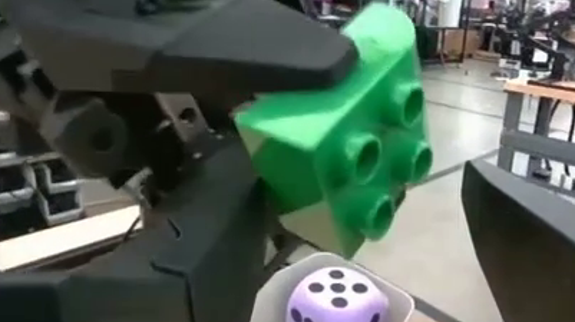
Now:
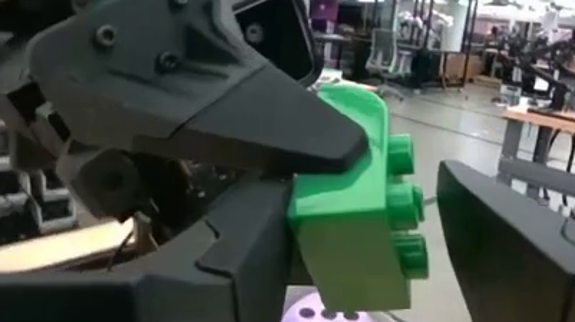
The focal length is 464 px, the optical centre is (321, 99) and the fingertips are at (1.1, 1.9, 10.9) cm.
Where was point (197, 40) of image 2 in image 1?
out of view
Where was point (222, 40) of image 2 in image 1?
out of view
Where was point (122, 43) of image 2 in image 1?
out of view
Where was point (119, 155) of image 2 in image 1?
[107, 111]
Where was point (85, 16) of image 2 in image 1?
out of view
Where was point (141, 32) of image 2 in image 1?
out of view
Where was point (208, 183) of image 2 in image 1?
[205, 144]
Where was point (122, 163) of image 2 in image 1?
[110, 120]
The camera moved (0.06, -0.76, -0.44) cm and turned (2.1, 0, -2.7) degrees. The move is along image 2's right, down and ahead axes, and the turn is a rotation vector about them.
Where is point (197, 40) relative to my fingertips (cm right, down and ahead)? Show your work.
Same point in image 1: out of view, so can't triangulate
Estimated depth ≈ 13.5 cm
Right of the camera = (x - centre x) * depth / focal length = (197 - 321) * 13.5 / 464 = -3.6 cm
Down from the camera = (y - centre y) * depth / focal length = (40 - 99) * 13.5 / 464 = -1.7 cm
From the fingertips = (right, down, depth) - fingertips = (-3.6, -1.7, 13.5) - (1.1, 1.9, 10.9) = (-4.7, -3.6, 2.6) cm
Between the fingers? no
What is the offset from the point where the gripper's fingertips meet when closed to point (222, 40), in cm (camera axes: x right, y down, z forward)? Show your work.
Same point in image 1: out of view, so can't triangulate
Estimated depth ≈ 13.3 cm
Right of the camera = (x - centre x) * depth / focal length = (222 - 321) * 13.3 / 464 = -2.8 cm
Down from the camera = (y - centre y) * depth / focal length = (40 - 99) * 13.3 / 464 = -1.7 cm
From the fingertips = (right, down, depth) - fingertips = (-2.8, -1.7, 13.3) - (1.1, 1.9, 10.9) = (-3.9, -3.6, 2.4) cm
Between the fingers? no
